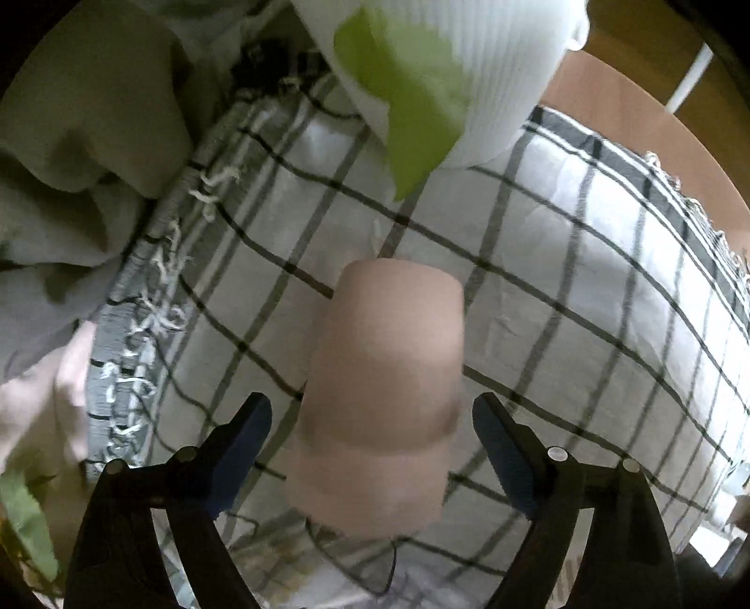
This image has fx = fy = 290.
For a two-finger grasp, how wide is the plain pink-tan cup? Measure in millimeters. 63mm
please estimate depth for the plain pink-tan cup
Measure in millimeters. 95mm
